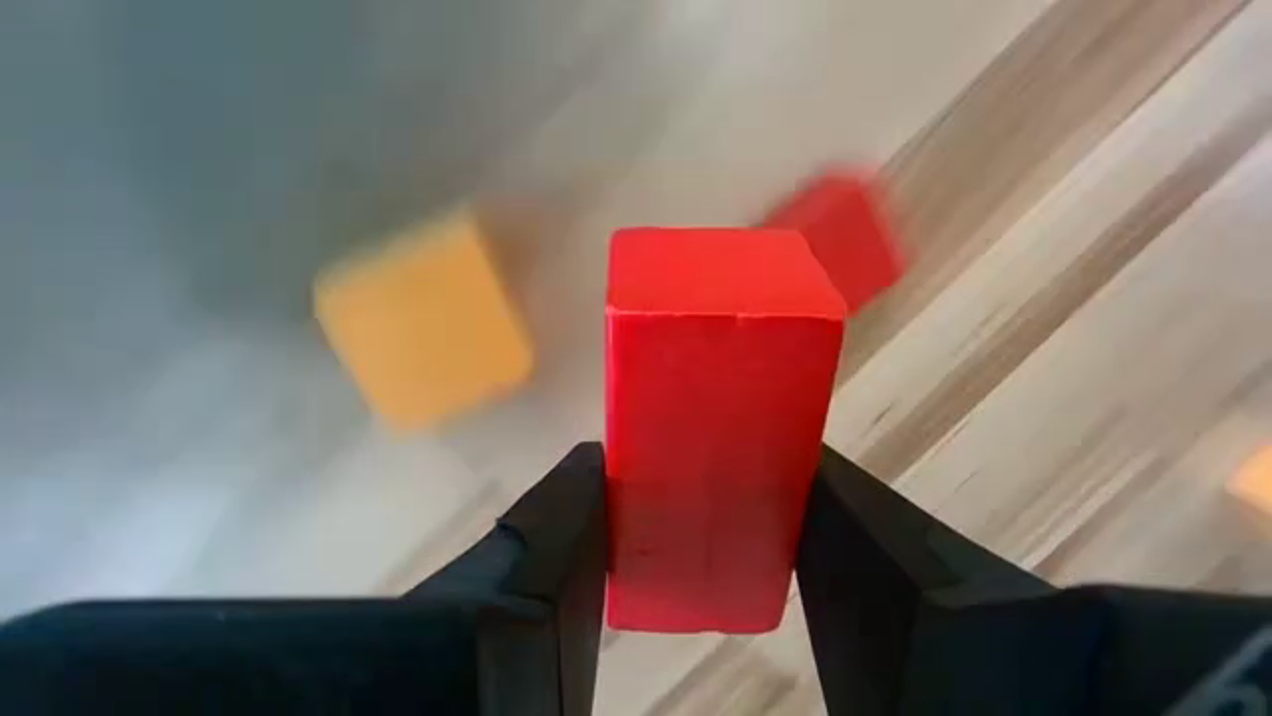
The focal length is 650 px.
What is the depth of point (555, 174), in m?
0.138
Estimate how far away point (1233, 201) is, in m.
0.204
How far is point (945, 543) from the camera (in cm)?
7.1
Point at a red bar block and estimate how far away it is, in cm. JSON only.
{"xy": [718, 430], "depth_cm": 8.4}
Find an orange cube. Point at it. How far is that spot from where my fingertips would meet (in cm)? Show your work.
Where the fingertips would meet: at (700, 477), depth: about 11.0 cm
Orange cube: at (424, 317), depth: about 11.1 cm
Ahead = object depth - fingertip depth = 11.1 - 11.0 = 0.1 cm
Right of the fingertips: about -4.7 cm
Down from the fingertips: about -2.7 cm
Straight-line distance = sqrt(ahead^2 + right^2 + down^2) = sqrt(0.1^2 + (-4.7)^2 + (-2.7)^2) = 5.4 cm
